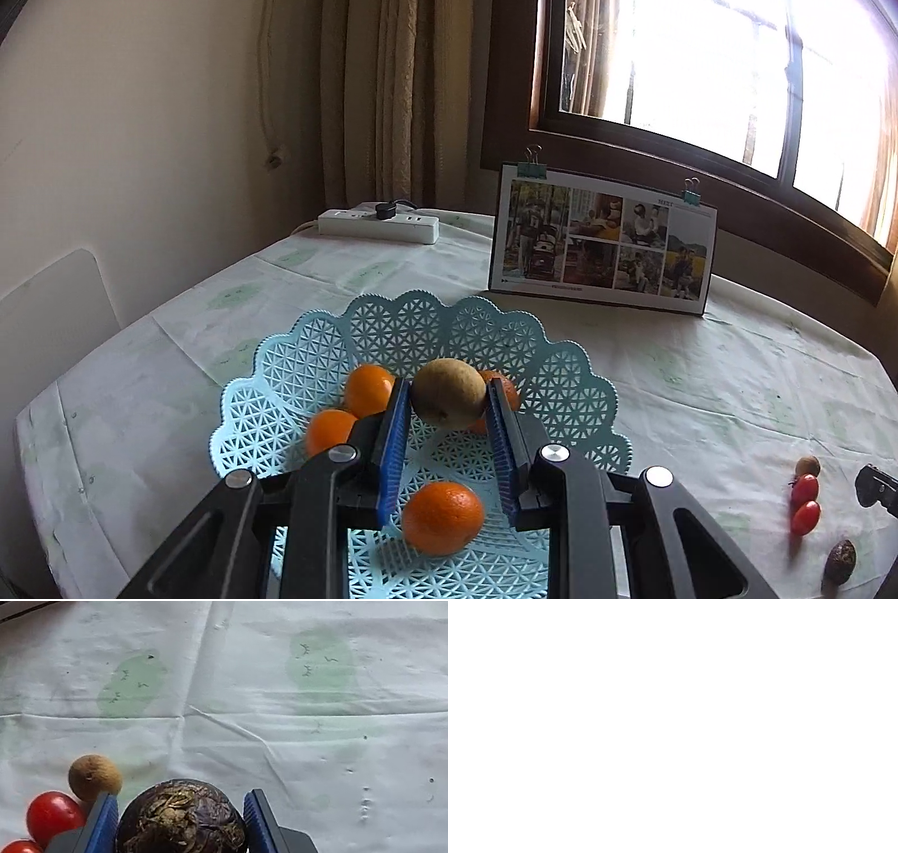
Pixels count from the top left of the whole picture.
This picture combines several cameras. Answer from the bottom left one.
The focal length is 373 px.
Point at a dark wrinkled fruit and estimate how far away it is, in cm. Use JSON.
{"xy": [181, 837], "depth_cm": 10.0}
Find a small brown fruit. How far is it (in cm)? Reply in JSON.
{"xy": [95, 775], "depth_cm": 17.2}
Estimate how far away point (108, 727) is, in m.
0.223
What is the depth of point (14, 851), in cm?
14.5
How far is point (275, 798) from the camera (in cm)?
16.4
